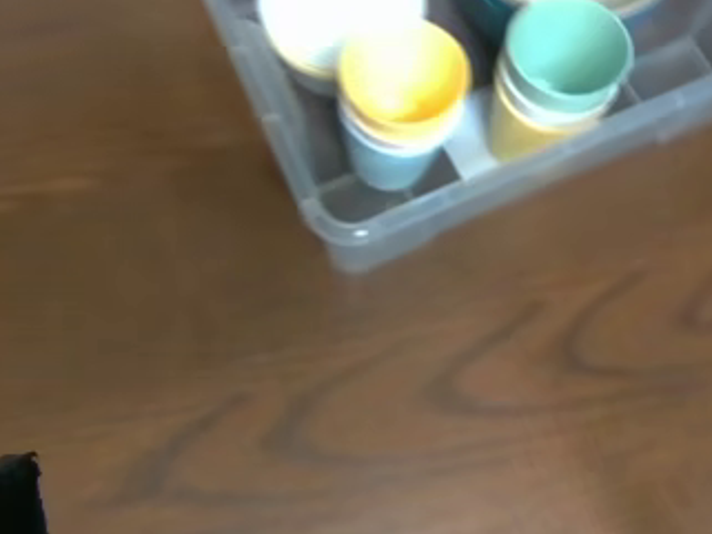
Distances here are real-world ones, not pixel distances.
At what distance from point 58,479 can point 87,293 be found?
127mm

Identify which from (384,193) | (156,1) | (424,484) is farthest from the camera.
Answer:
(156,1)

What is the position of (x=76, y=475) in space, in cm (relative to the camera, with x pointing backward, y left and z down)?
(-48.2, 18.3, 13.6)

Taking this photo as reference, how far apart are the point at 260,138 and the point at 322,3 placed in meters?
0.11

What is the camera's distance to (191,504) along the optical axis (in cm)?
47.8

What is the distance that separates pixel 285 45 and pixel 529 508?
36.1 cm

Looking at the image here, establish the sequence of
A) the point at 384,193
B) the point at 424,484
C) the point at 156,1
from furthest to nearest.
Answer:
1. the point at 156,1
2. the point at 384,193
3. the point at 424,484

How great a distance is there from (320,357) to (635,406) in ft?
0.73

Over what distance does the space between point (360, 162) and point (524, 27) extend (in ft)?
0.46

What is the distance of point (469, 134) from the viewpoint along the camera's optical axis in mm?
561

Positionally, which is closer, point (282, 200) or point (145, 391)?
point (145, 391)

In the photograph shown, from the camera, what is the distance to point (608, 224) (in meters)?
0.55

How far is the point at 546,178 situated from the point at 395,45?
172 millimetres

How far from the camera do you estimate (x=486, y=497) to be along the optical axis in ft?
1.59

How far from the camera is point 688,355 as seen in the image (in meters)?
0.52

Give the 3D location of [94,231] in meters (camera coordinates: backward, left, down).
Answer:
(-0.535, 0.193, -0.027)

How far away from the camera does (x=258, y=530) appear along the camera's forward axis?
474 millimetres

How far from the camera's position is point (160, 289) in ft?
1.71

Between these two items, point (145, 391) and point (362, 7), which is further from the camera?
point (362, 7)

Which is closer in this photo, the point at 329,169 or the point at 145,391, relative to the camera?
the point at 145,391

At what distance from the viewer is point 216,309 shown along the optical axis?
20.41 inches

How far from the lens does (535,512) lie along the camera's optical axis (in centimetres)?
48.1

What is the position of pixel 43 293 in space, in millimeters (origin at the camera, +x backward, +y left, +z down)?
(-519, 223, 19)
